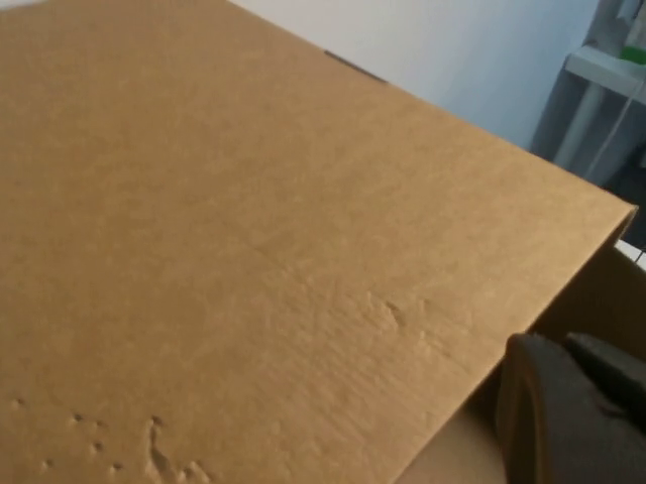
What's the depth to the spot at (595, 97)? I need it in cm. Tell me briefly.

About 117.5 centimeters from the camera.

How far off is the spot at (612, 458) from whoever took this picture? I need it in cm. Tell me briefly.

7.6 centimeters or so.

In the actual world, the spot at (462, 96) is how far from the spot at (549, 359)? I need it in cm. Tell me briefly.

Somewhere around 80.6 centimeters.

